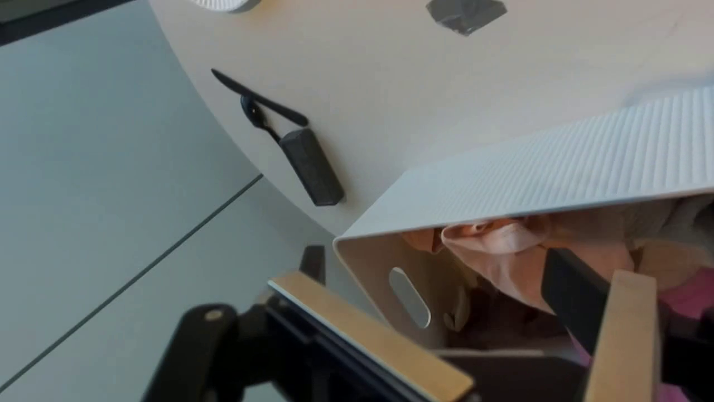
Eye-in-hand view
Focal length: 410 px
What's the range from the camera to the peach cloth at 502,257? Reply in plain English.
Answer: It's 34.3 centimeters away.
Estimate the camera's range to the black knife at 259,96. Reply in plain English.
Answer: It's about 62.4 centimeters away.
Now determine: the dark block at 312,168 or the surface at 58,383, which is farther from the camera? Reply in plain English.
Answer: The farther one is the surface at 58,383.
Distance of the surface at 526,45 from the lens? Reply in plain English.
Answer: 37.5 centimeters, roughly.
